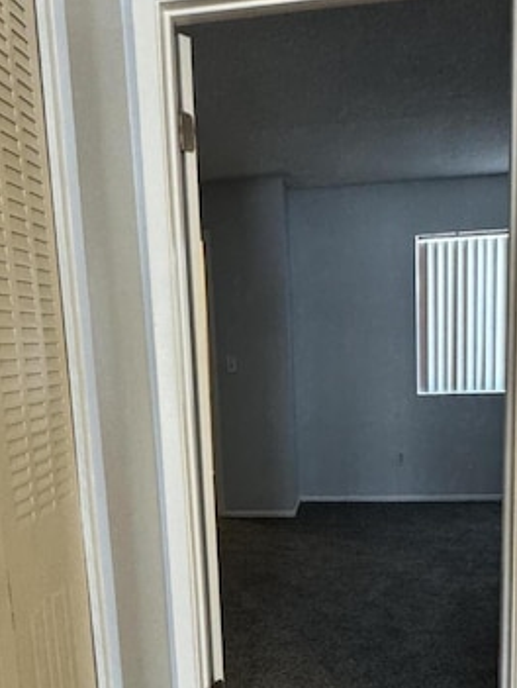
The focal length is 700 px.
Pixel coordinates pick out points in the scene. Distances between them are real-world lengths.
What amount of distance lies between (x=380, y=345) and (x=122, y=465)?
4024 mm

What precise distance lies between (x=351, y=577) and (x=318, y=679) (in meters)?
1.14

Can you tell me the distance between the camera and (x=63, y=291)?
52.7 inches

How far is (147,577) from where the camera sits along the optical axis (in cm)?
160

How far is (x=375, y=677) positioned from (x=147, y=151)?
1.99 metres

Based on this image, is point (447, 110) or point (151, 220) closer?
point (151, 220)

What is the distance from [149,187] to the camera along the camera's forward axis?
5.57ft

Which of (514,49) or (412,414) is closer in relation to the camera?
(514,49)

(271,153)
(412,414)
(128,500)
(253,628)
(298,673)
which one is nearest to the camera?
(128,500)

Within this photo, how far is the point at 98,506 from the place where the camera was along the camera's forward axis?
135 centimetres

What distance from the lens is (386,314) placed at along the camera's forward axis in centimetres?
531

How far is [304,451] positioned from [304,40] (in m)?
3.35

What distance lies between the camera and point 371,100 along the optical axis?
11.0 ft

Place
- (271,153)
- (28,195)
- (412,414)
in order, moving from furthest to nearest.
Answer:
(412,414), (271,153), (28,195)

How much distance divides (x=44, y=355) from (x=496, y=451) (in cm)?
460

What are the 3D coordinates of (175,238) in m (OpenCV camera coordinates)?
(-0.20, -0.23, 1.72)

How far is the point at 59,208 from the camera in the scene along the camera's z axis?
52.8 inches

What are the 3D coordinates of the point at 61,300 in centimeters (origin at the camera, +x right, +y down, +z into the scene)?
(-36, -7, 134)

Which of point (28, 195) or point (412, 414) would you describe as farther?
point (412, 414)

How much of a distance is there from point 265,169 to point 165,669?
3.60m

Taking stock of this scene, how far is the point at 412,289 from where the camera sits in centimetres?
526

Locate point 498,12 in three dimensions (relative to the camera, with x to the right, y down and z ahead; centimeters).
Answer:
(78, -104, 249)

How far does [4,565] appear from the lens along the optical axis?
105 centimetres
